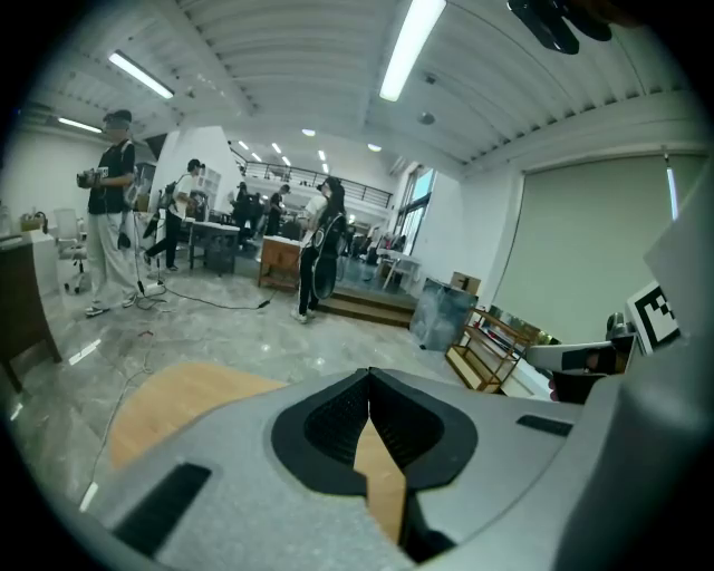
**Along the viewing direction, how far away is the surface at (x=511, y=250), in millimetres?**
Its depth is about 1653 millimetres.

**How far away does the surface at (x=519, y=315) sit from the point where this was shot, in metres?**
1.433 metres.

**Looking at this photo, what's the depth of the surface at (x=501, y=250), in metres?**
Depth: 1.661 metres.

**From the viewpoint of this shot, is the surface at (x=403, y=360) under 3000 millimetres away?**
Yes

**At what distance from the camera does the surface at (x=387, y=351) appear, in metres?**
Around 1.655 metres.

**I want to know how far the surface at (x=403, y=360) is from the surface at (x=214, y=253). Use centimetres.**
approx 324.7 centimetres

